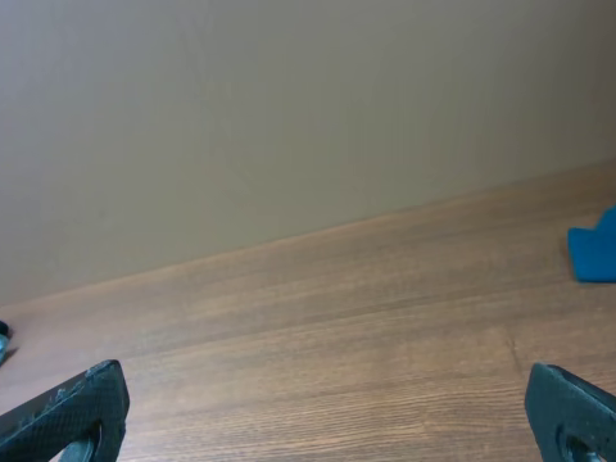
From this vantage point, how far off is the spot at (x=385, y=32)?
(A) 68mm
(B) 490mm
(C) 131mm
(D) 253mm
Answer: (B)
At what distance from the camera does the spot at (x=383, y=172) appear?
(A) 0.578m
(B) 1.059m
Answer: (A)
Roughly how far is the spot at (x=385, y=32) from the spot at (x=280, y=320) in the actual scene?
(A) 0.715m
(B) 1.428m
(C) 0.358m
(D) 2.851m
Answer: (C)
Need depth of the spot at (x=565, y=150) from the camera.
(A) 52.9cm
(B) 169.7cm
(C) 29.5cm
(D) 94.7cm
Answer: (A)
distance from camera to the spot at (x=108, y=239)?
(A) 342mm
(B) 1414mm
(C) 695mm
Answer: (C)
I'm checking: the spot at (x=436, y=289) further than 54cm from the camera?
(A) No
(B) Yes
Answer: (A)
